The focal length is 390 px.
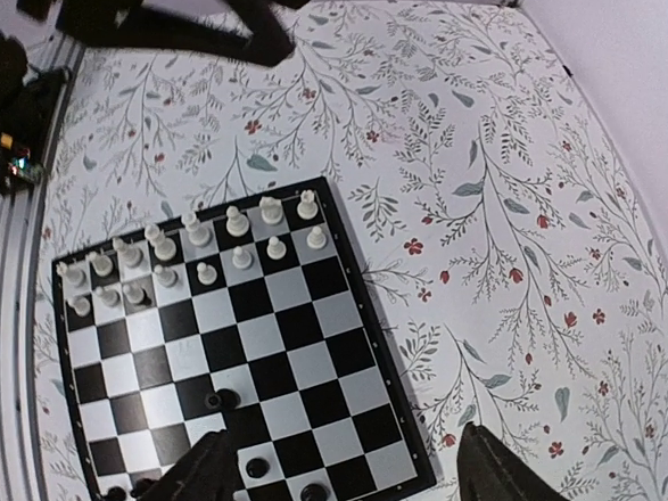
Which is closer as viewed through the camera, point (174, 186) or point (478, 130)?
point (174, 186)

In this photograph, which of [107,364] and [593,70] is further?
[593,70]

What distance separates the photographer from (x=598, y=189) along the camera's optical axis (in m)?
0.389

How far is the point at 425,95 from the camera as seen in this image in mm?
421

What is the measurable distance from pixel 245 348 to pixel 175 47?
22.7 cm

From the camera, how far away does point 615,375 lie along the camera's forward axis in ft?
1.011

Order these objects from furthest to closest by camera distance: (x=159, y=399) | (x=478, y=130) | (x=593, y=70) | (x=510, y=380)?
(x=593, y=70)
(x=478, y=130)
(x=510, y=380)
(x=159, y=399)

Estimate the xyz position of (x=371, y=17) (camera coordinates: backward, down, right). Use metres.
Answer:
(-0.476, -0.325, 0.051)

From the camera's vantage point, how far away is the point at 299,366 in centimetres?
28.9

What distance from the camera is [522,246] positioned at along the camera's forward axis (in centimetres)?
35.5

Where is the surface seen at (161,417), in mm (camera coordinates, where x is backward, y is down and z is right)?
(-267, 131, -137)

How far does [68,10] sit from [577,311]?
1.428ft

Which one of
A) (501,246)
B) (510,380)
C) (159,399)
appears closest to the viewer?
(159,399)

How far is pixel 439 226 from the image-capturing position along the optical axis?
0.358 metres

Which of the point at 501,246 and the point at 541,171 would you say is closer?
the point at 501,246

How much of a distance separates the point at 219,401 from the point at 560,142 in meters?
0.462

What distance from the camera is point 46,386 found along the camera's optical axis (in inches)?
11.00

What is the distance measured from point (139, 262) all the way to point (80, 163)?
16.9cm

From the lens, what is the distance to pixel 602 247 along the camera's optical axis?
360 millimetres

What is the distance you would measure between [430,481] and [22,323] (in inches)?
15.89

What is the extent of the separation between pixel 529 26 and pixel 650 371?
1.746 ft

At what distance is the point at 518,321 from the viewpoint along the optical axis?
1.071ft

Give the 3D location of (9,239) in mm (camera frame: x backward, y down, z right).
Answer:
(-329, -12, -362)
